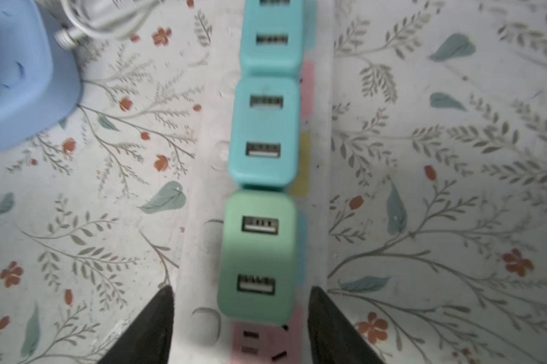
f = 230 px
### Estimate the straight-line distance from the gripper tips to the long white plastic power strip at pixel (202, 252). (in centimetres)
About 3.6 centimetres straight-line.

